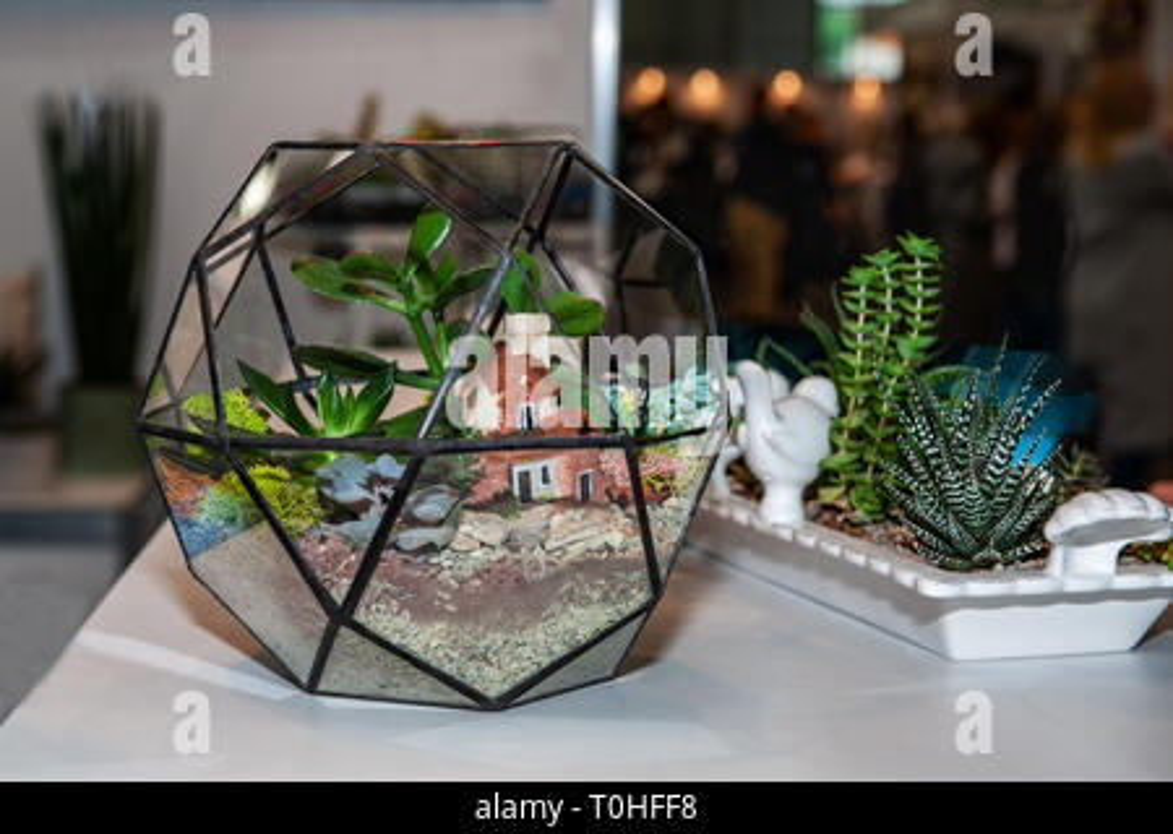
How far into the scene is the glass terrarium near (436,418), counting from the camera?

Approximately 34.5 in.

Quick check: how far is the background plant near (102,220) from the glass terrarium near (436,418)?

Approximately 99.3 in.

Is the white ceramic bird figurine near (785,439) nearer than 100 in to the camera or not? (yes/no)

Yes.

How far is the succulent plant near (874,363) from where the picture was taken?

Approximately 42.5 in.

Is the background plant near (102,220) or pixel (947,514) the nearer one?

Pixel (947,514).

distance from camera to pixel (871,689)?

Approximately 37.9 in.

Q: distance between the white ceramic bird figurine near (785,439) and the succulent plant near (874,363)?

Approximately 2.2 in.

